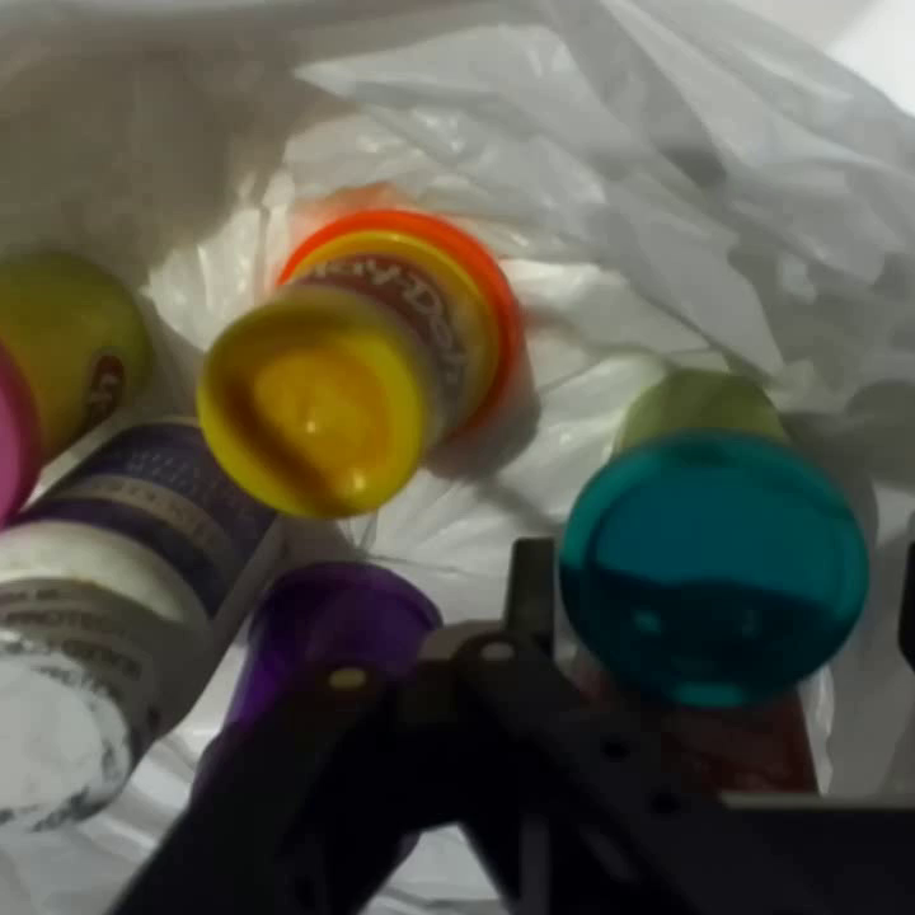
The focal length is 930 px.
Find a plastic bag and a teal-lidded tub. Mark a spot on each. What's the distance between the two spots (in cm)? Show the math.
Plastic bag: pixel (661, 126), depth ≈ 13.2 cm
Teal-lidded tub: pixel (712, 572), depth ≈ 15.0 cm
Offset in the image plane ≈ 6.6 cm
Depth offset = 15.0 − 13.2 = 1.8 cm
Total distance = √(offset in the image plane² + depth offset²) = √(6.6² + 1.8²) = 6.8 cm
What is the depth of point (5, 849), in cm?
21.8
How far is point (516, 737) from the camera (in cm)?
10.1
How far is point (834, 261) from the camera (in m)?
0.138
